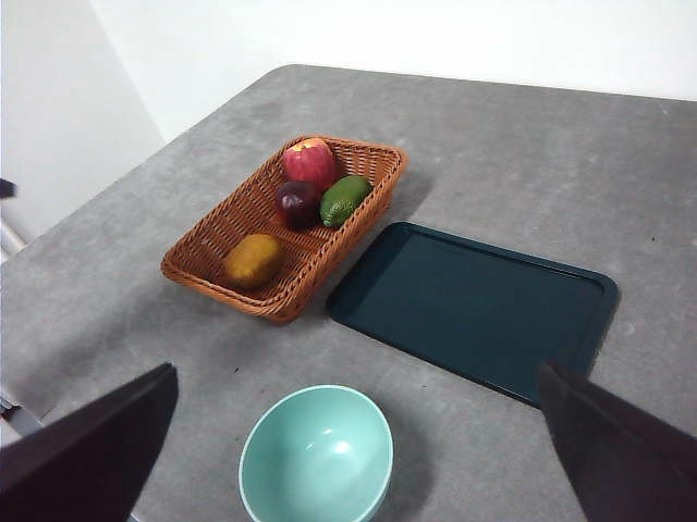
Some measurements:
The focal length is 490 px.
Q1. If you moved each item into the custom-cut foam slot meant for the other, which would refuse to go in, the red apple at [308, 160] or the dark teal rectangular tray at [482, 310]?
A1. the dark teal rectangular tray

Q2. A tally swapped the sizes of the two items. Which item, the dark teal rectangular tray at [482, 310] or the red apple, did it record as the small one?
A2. the dark teal rectangular tray

